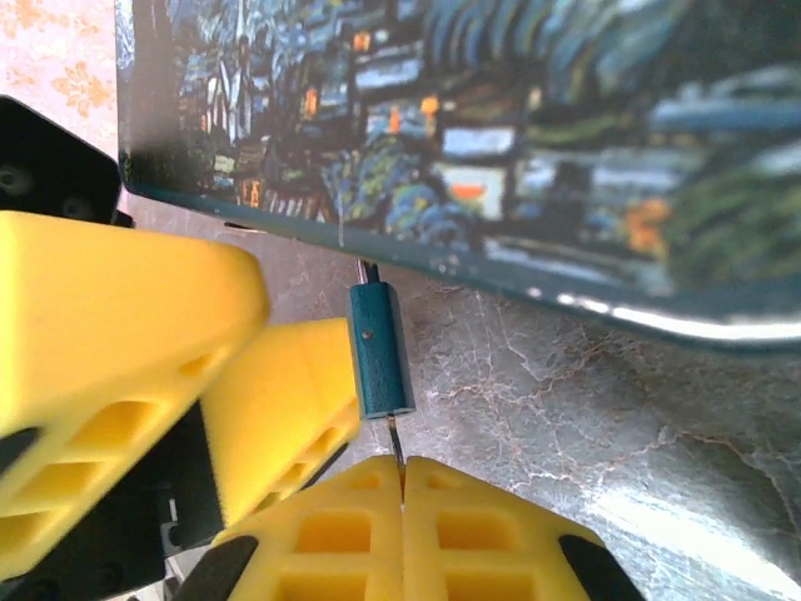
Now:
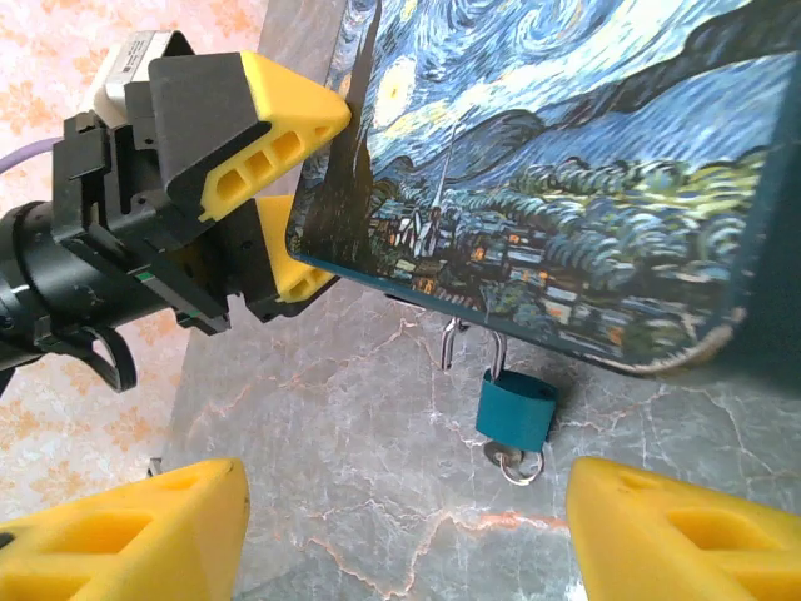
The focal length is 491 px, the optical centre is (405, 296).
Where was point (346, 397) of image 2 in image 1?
hidden
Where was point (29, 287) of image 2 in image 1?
out of view
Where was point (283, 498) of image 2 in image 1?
hidden
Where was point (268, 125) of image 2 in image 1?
moved
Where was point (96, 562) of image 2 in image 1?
on the gripper
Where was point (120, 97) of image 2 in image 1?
out of view
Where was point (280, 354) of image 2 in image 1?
hidden
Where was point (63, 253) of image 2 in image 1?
out of view
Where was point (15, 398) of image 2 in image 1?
out of view
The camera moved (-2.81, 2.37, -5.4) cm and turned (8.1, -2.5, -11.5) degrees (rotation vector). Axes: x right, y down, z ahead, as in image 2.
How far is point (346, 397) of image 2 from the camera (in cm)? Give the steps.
Same point in image 1: hidden, so can't triangulate
Depth ~ 28.4 cm
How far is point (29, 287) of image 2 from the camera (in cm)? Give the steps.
Same point in image 1: out of view, so can't triangulate
Depth ~ 17.5 cm
